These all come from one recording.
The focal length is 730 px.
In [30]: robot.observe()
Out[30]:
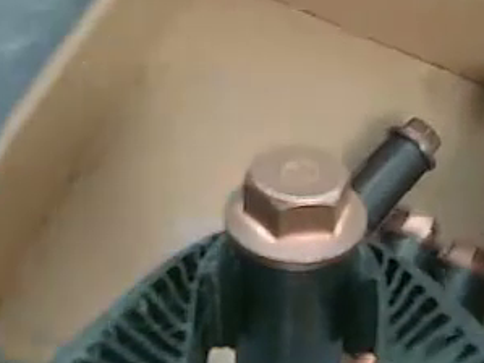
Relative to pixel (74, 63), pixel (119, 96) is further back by 3.7 centimetres.
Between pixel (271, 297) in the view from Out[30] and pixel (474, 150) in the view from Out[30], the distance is 16.7 centimetres.
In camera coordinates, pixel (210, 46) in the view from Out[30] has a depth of 27.4 centimetres.
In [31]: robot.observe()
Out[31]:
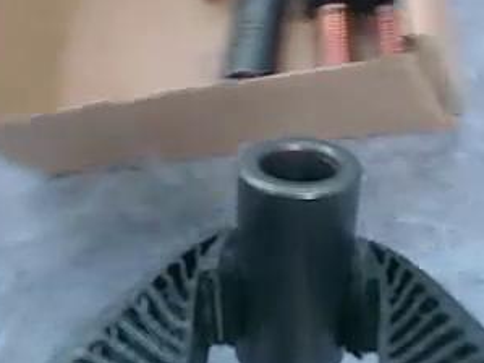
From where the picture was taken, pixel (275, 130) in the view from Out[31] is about 21.5 centimetres away.
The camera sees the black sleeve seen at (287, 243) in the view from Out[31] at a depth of 10.9 centimetres.
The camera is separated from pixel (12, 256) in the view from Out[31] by 26.4 centimetres.
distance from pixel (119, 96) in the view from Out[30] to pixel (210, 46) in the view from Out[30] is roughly 4.0 centimetres
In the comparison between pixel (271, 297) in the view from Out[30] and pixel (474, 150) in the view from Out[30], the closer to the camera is pixel (271, 297) in the view from Out[30].
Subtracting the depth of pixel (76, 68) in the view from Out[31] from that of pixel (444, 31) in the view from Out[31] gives -7.8 centimetres.
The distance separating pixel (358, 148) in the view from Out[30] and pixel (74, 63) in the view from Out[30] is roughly 10.0 centimetres.
